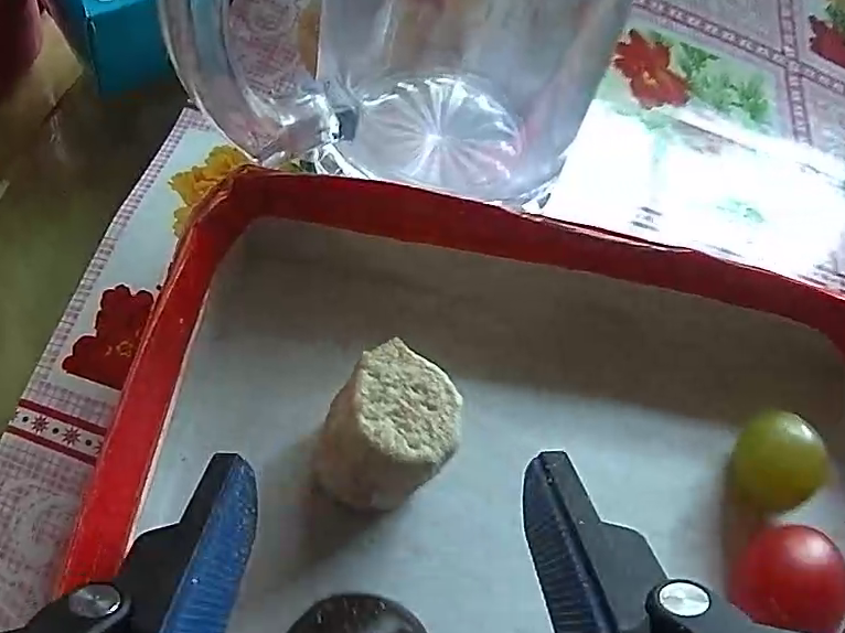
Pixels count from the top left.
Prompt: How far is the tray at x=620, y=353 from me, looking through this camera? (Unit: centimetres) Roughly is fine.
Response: 18 centimetres

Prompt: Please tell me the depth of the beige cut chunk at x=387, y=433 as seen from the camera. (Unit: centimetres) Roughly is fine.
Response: 12 centimetres

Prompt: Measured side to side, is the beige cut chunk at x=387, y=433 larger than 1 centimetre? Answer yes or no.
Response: yes

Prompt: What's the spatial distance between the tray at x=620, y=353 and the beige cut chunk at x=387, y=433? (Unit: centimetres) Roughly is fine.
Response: 8 centimetres

